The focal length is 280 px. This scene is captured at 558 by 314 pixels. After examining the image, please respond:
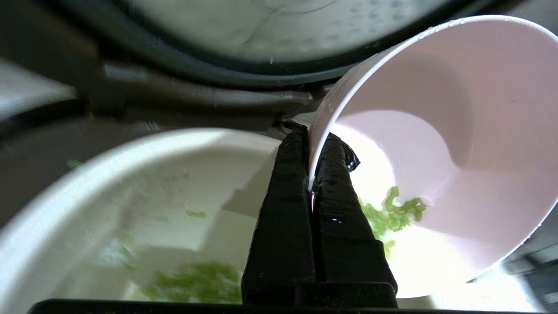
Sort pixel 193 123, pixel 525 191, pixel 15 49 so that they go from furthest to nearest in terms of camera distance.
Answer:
pixel 193 123 → pixel 525 191 → pixel 15 49

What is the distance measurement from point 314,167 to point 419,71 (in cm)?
7.8

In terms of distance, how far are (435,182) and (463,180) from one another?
0.01 m

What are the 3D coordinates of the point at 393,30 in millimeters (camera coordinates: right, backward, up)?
(73, -184, 85)

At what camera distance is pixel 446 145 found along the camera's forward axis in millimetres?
158

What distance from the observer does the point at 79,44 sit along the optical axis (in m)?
0.12

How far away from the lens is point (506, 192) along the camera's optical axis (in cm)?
14.5

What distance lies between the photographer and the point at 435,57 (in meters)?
0.13

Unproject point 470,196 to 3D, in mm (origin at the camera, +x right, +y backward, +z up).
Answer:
(103, -155, -19)

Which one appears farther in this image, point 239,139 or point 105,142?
point 239,139

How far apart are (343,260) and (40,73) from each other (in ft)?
0.47

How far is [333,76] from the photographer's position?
20.5 cm

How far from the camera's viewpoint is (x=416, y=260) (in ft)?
0.50

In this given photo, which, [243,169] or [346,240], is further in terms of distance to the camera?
[243,169]

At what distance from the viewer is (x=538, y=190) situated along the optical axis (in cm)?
13.5

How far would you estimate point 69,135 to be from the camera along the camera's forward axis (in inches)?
5.91

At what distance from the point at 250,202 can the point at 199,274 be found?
0.240ft

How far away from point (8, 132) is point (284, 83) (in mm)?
151

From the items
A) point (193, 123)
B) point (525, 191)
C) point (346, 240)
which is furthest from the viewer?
point (193, 123)

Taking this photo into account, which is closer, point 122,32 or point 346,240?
point 346,240

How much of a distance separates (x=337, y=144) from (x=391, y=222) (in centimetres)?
7.1

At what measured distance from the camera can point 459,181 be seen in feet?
0.52

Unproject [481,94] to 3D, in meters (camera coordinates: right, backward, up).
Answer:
(0.097, -0.138, 0.033)
